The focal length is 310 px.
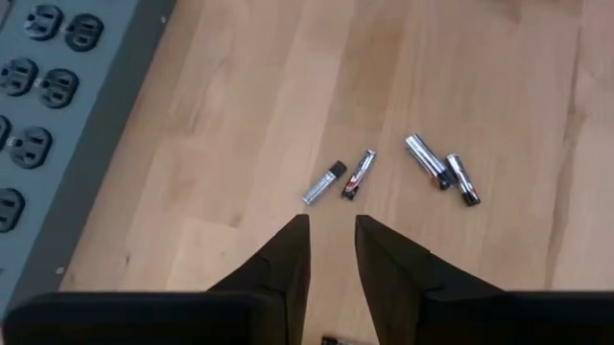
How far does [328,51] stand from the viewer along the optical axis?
0.273 metres

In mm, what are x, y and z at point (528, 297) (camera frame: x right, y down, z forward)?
(26, 15, 37)

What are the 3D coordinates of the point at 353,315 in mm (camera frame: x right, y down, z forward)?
(33, 105, 233)

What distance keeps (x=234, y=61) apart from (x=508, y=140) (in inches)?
9.47

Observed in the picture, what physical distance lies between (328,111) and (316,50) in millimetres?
59

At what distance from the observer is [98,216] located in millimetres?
266

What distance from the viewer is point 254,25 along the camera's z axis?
28.5 cm

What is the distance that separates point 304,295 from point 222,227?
0.181 m

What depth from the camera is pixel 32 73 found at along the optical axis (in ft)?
0.807

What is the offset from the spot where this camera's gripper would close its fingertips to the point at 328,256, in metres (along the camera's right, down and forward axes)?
(0.005, 0.044, 0.133)

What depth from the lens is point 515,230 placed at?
0.763ft

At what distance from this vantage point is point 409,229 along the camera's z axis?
240 mm

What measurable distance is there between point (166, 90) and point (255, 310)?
29.0cm

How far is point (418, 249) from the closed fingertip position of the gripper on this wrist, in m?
0.036

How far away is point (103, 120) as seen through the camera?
0.253m

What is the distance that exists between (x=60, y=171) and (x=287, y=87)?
18.8 cm

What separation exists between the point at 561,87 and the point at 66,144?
393mm

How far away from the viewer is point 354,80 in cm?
26.6

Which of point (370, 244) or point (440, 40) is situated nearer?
point (370, 244)

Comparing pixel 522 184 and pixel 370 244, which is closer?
pixel 370 244

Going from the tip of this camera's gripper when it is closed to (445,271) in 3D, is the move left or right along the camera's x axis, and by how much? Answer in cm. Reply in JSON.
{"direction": "right", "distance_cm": 1.9}

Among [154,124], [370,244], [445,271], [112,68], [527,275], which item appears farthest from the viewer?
[154,124]

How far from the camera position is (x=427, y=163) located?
24.1 cm

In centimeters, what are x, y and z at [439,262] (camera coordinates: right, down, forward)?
(2.9, 2.0, 7.0)

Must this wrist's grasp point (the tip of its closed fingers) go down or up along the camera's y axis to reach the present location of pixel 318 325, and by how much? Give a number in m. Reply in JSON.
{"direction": "down", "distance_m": 0.094}

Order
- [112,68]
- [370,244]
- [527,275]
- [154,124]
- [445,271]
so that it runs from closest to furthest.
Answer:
[445,271] < [370,244] < [527,275] < [112,68] < [154,124]

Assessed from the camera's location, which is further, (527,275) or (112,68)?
(112,68)
